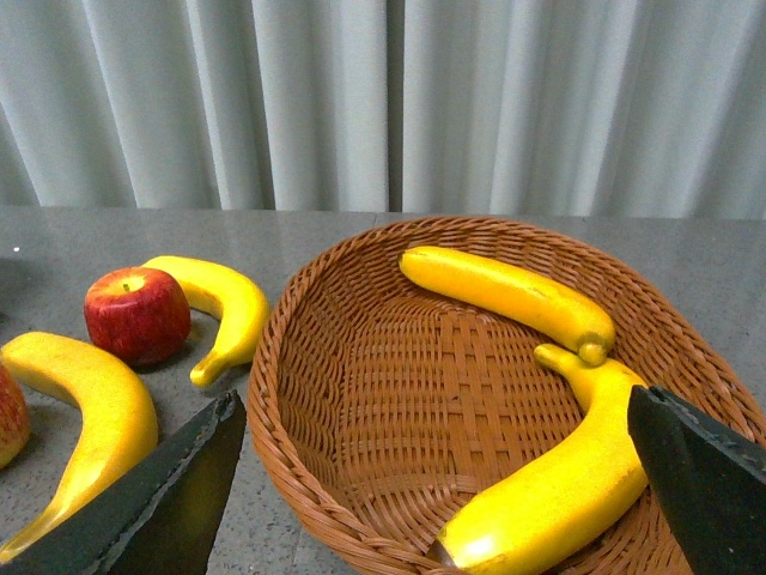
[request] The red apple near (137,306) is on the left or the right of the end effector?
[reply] Left.
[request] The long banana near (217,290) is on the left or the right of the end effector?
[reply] Left.
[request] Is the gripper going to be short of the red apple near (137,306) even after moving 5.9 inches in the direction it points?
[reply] Yes.
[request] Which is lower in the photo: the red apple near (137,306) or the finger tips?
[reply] The finger tips.
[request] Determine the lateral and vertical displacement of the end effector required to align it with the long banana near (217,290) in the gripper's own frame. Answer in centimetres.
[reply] 14.6 centimetres to the left and 12.5 centimetres down.
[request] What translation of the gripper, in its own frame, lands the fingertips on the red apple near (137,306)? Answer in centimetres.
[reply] 18.3 centimetres to the left, 10.6 centimetres down and 20.9 centimetres forward.
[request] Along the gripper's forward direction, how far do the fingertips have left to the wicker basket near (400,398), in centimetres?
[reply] 16.4 centimetres.
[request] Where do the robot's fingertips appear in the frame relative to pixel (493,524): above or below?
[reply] Above.
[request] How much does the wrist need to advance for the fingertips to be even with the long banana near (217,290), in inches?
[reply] 10.4 inches.
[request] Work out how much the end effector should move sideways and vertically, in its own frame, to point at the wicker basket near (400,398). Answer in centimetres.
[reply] 0.3 centimetres to the right and 15.0 centimetres down.
